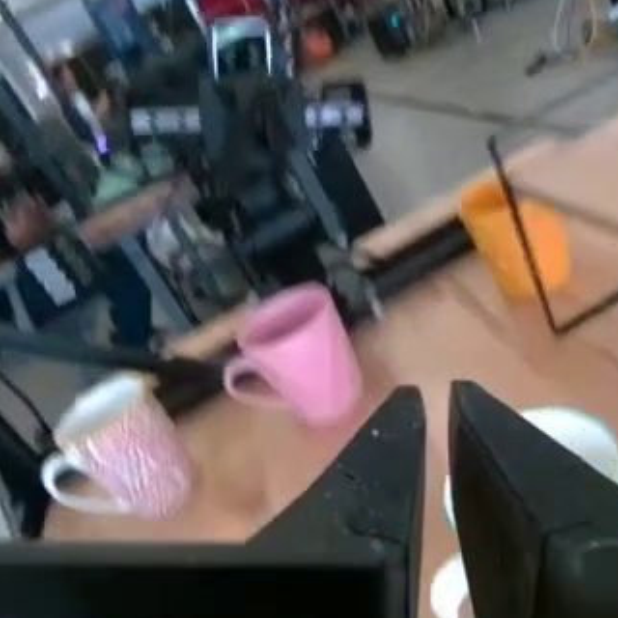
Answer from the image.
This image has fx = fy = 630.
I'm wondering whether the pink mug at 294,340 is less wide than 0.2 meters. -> yes
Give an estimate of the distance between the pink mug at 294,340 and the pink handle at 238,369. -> 7.0 centimeters
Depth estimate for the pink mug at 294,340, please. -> 51.2 centimeters
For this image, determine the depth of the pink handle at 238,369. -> 54.9 centimeters
